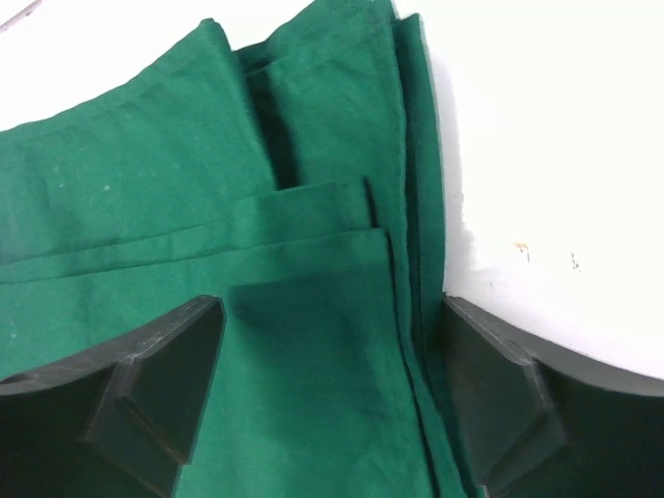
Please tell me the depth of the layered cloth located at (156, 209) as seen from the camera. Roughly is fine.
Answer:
19 cm
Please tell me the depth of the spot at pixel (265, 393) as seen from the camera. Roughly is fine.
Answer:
16 cm
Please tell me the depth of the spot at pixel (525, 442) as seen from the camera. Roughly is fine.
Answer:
8 cm
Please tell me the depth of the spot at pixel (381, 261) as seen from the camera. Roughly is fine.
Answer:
13 cm
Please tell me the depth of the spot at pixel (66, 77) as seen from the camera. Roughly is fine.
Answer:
24 cm
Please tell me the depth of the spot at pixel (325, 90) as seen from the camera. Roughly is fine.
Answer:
14 cm
